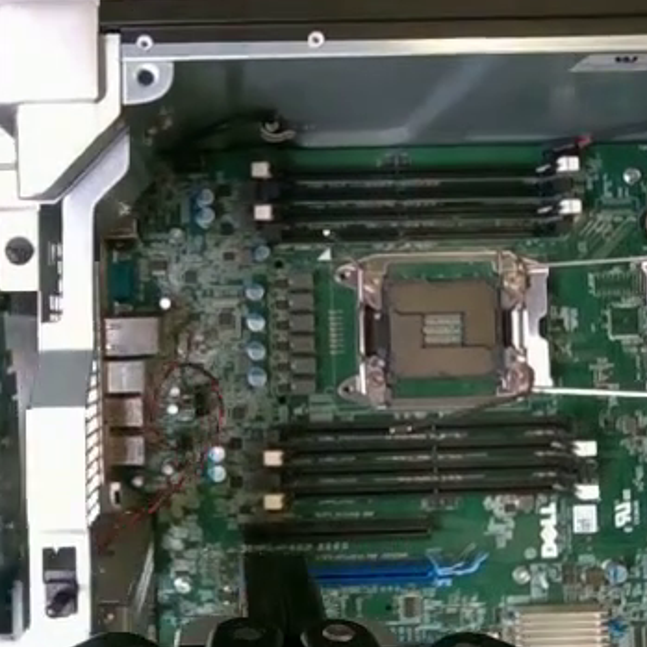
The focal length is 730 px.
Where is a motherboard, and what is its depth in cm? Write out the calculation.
Location: (418, 369)
Endpoints: (420, 644), (423, 147)
Apparent size = √((423 − 420)² + (644 − 147)²) = 497 px
True size ≈ 24.5 cm
Distance from the camera = focal length × true size ÷ apparent size = 730 × 24.5 ÷ 497 = 36.0 cm
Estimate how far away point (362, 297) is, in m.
0.358
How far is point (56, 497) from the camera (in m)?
0.207
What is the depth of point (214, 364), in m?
0.359
